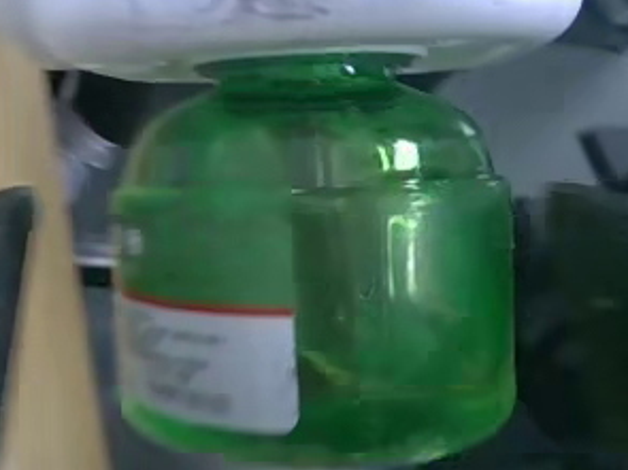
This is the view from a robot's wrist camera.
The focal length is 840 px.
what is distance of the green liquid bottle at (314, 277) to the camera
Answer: 79 millimeters
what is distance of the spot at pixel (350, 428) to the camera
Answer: 85 millimeters
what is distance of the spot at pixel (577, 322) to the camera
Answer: 85 millimeters
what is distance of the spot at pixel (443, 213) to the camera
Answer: 81 millimeters
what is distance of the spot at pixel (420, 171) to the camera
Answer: 79 millimeters
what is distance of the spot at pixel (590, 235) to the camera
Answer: 86 millimeters
